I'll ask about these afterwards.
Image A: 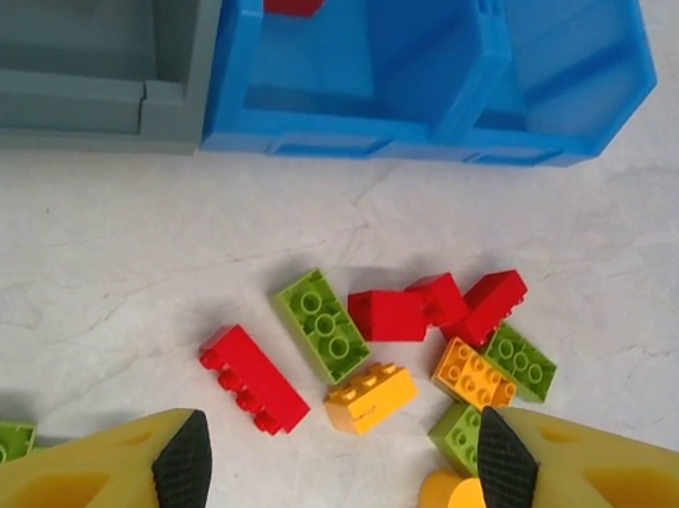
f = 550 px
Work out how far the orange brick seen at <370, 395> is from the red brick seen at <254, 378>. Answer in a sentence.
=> Measured point to point, the orange brick seen at <370, 395> and the red brick seen at <254, 378> are 2.8 inches apart.
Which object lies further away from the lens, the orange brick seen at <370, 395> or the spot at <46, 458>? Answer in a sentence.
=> Of the orange brick seen at <370, 395> and the spot at <46, 458>, the one sitting further away is the orange brick seen at <370, 395>.
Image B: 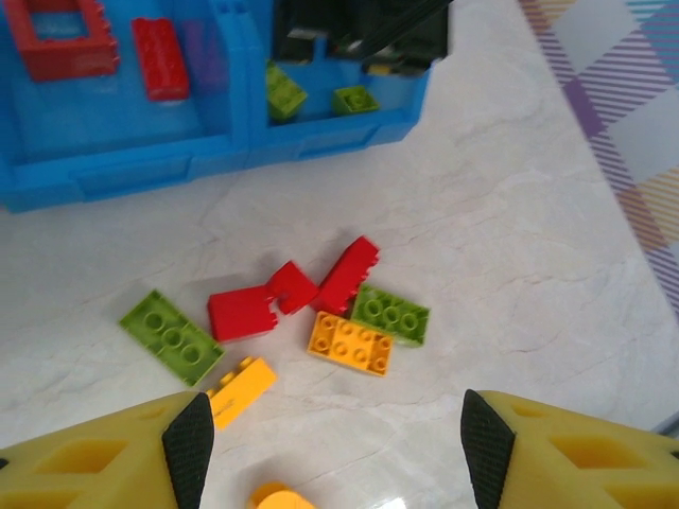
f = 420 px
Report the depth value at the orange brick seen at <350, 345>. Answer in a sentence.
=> The orange brick seen at <350, 345> is at a depth of 12.2 inches.
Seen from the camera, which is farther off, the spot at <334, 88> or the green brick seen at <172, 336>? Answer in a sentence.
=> As for the spot at <334, 88> and the green brick seen at <172, 336>, the farther away is the spot at <334, 88>.
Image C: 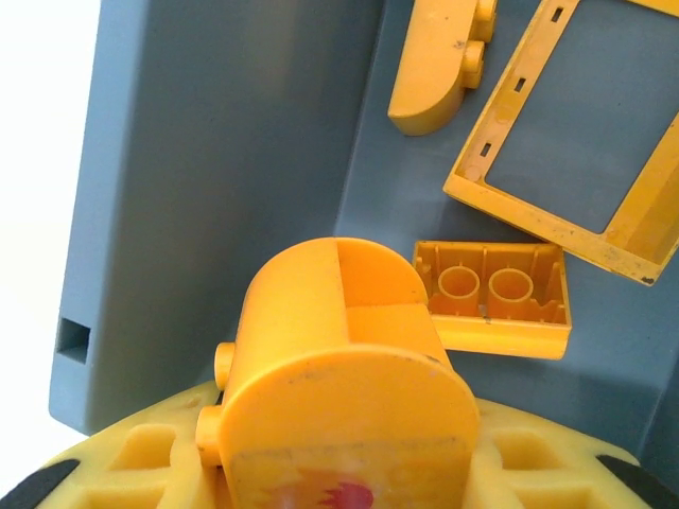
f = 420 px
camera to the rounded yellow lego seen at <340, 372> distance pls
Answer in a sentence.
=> The rounded yellow lego seen at <340, 372> lies at roughly 2.2 inches from the camera.
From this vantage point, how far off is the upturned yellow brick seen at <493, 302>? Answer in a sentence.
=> The image puts the upturned yellow brick seen at <493, 302> at a depth of 5.1 inches.
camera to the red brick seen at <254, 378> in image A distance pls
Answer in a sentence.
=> The red brick seen at <254, 378> in image A has a depth from the camera of 11.6 inches.
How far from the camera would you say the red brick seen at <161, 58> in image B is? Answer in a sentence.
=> The estimated depth of the red brick seen at <161, 58> in image B from the camera is 13.0 inches.
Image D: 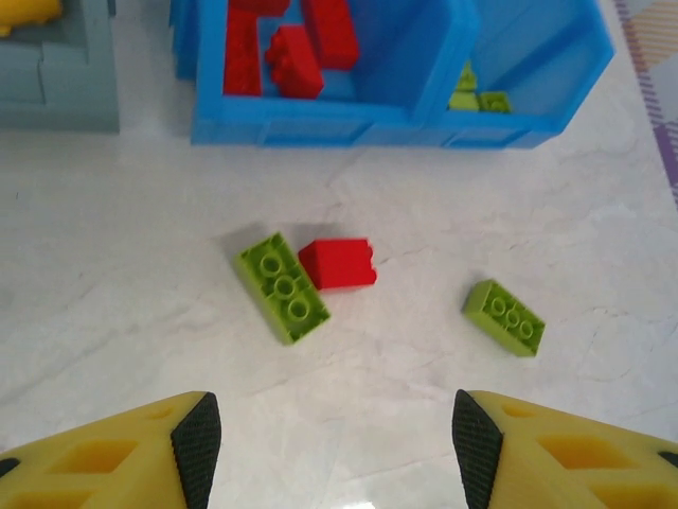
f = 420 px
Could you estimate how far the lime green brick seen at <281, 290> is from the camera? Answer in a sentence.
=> The lime green brick seen at <281, 290> lies at roughly 10.2 inches from the camera.
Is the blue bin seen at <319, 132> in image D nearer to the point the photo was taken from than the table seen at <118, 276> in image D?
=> nope
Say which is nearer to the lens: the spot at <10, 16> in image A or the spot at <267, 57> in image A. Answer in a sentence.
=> Comparing how far the spot at <10, 16> in image A and the spot at <267, 57> in image A are from the camera, the nearer is the spot at <10, 16> in image A.
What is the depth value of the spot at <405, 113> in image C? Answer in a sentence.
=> The range from the camera to the spot at <405, 113> in image C is 5.3 inches.
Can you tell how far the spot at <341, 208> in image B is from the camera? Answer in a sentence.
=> The camera depth at the spot at <341, 208> in image B is 14.5 inches.
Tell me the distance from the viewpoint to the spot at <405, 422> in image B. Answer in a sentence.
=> The range from the camera to the spot at <405, 422> in image B is 12.8 inches.
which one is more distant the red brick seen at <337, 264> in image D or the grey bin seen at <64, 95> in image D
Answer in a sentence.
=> Between the red brick seen at <337, 264> in image D and the grey bin seen at <64, 95> in image D, the more distant from the lens is the red brick.
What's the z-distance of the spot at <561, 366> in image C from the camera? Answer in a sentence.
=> The estimated depth of the spot at <561, 366> in image C from the camera is 6.0 inches.
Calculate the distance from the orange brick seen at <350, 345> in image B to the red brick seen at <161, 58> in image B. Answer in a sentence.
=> Measured in 3D, the distance from the orange brick seen at <350, 345> in image B to the red brick seen at <161, 58> in image B is 10.6 inches.
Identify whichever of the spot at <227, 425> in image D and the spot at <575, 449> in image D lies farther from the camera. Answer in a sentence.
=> Of the two, the spot at <227, 425> in image D and the spot at <575, 449> in image D, the farther is the spot at <227, 425> in image D.
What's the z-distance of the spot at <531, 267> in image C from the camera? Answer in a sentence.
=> The distance between the camera and the spot at <531, 267> in image C comes out to 5.3 inches.
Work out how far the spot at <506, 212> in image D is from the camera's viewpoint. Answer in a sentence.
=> The camera sees the spot at <506, 212> in image D at a depth of 15.1 inches.
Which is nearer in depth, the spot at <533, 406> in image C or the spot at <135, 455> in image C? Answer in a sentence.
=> Comparing the spot at <533, 406> in image C and the spot at <135, 455> in image C, the smaller distance from the camera belongs to the spot at <135, 455> in image C.
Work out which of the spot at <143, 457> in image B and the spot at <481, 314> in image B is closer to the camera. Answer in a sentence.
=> Between the spot at <143, 457> in image B and the spot at <481, 314> in image B, the one more in the foreground is the spot at <143, 457> in image B.
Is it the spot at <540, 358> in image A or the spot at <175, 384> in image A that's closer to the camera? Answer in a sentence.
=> Of the spot at <540, 358> in image A and the spot at <175, 384> in image A, the lower depth value goes to the spot at <175, 384> in image A.
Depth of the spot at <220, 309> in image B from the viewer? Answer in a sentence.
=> The estimated depth of the spot at <220, 309> in image B from the camera is 10.8 inches.
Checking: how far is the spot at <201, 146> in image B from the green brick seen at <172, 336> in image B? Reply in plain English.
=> Straight-line distance, the spot at <201, 146> in image B to the green brick seen at <172, 336> in image B: 5.0 inches.
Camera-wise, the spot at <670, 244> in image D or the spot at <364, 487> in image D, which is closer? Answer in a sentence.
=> The nearer to the camera, of the spot at <670, 244> in image D and the spot at <364, 487> in image D, is the spot at <364, 487> in image D.
